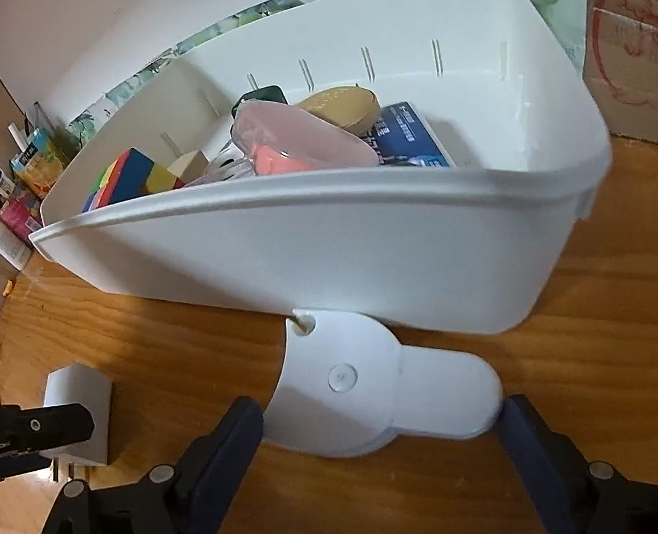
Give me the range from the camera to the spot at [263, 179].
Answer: around 77 millimetres
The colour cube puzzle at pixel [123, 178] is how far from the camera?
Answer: around 156 millimetres
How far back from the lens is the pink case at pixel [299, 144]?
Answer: around 122 millimetres
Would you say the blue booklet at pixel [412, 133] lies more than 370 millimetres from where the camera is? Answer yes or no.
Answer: no
